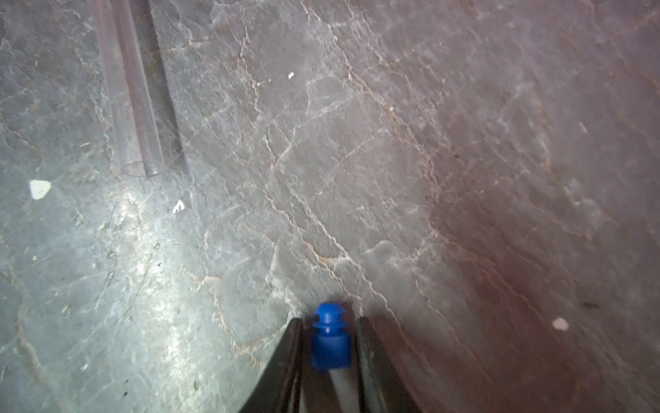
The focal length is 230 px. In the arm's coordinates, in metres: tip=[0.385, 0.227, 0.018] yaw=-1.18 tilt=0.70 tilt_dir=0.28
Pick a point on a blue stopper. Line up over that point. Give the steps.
Blue stopper: at (331, 339)
Going straight down, the gripper lands at: (328, 335)
Offset right in the picture: about 0.000 m
Offset up in the picture: about 0.001 m
Picture right, in the arm's axes = (cos(yaw), sin(yaw)) = (cos(-1.18), sin(-1.18)) = (0.381, -0.925)
Picture up, in the arm's axes = (-sin(yaw), cos(yaw)) = (0.925, 0.381)
Move = offset right * picture right + offset up * picture up = 0.000 * (0.381, -0.925) + 0.001 * (0.925, 0.381) = (0.001, 0.000) m
New position = tip + move = (0.385, 0.227) + (0.001, 0.000) = (0.386, 0.227) m
Distance to move = sqrt(0.001^2 + 0.000^2) = 0.001 m
Already lined up (within 0.02 m)? 0.001 < 0.02, so yes
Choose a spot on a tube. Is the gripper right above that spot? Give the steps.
Tube: at (131, 109)
Going straight down, the gripper lands at: (328, 335)
Offset right in the picture: about -0.092 m
Offset up in the picture: about 0.091 m
Picture right, in the arm's axes = (cos(yaw), sin(yaw)) = (cos(-1.18), sin(-1.18)) = (0.381, -0.925)
Picture up, in the arm's axes = (-sin(yaw), cos(yaw)) = (0.925, 0.381)
Move = offset right * picture right + offset up * picture up = -0.092 * (0.381, -0.925) + 0.091 * (0.925, 0.381) = (0.049, 0.120) m
New position = tip + move = (0.385, 0.227) + (0.049, 0.120) = (0.434, 0.347) m
Distance to move = sqrt(0.049^2 + 0.120^2) = 0.130 m
Lined up (within 0.02 m)? 0.130 >= 0.02, so no
